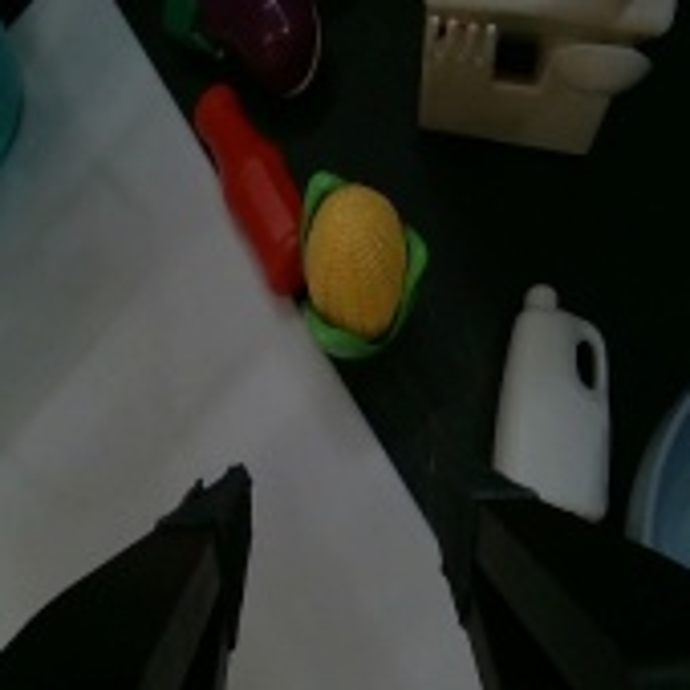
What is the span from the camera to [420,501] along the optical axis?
0.23 m

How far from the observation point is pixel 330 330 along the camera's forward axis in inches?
8.27

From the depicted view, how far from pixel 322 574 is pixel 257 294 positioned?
3.38 inches

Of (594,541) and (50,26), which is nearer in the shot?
(594,541)

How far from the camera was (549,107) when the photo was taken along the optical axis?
0.22 meters

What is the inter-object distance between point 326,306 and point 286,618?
91 millimetres

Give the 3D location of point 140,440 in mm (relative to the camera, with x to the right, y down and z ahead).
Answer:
(-81, 28, 248)

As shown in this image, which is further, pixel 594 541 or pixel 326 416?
pixel 326 416

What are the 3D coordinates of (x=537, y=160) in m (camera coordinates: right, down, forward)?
(0.074, -0.053, 0.255)

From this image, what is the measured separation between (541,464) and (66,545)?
0.590 feet

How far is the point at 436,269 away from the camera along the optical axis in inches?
9.84

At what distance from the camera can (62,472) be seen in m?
0.25

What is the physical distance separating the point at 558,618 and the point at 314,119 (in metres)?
0.21

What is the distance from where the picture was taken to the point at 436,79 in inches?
8.66

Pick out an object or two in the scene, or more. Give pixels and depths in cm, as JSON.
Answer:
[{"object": "white cutting board", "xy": [75, 424], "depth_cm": 25.2}, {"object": "red pepper", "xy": [261, 172], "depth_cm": 23.7}, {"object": "white bottle", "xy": [549, 403], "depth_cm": 21.3}, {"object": "corn cob", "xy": [355, 261], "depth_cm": 19.2}]

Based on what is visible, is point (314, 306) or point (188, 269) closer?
point (314, 306)

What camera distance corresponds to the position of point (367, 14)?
274 millimetres

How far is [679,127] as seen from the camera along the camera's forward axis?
0.25 meters
